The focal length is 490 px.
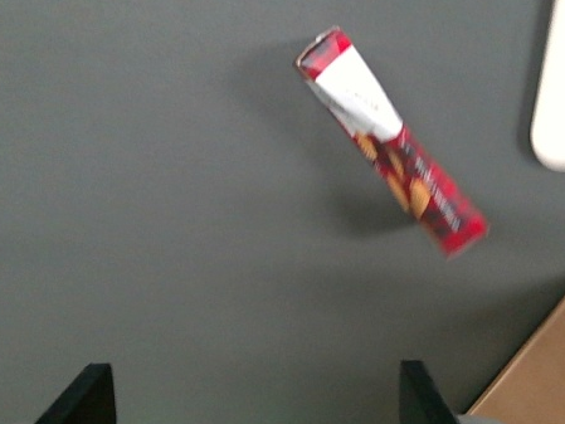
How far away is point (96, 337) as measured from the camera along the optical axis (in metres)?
0.552

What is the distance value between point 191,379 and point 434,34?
17.79 inches

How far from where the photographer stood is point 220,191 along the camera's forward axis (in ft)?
1.643

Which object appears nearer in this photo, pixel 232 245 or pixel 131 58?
pixel 131 58

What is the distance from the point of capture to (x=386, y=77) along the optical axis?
465 millimetres

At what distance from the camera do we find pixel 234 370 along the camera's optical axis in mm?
563

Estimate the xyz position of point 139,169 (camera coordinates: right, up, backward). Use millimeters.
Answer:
(-145, 43, -494)

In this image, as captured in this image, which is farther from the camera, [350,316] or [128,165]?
[350,316]

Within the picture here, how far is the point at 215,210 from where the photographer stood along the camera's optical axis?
1.662ft

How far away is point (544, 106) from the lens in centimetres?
47.0

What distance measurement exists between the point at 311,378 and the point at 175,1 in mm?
424

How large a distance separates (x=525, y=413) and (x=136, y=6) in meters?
0.551

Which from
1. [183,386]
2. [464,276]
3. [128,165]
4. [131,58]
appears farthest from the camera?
[183,386]

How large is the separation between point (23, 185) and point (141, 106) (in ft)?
0.495

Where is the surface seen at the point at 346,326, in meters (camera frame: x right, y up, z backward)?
(0.072, -0.128, -0.544)

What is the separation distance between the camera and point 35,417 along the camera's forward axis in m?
0.586

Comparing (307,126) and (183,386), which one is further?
(183,386)

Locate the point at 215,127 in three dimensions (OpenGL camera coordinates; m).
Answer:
(-0.066, 0.083, -0.481)

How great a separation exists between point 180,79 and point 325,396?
1.275 ft

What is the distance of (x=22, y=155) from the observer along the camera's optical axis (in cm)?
49.1

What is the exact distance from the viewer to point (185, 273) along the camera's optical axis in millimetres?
528

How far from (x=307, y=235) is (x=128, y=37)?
0.261 m

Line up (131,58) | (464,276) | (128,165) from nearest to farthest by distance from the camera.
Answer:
(131,58), (128,165), (464,276)
